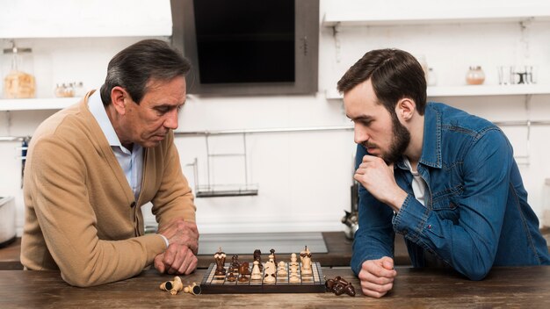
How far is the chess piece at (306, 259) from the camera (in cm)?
150.5
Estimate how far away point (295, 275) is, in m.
1.420
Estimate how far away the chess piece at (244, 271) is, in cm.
143.5
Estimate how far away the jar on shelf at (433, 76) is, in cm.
278.5
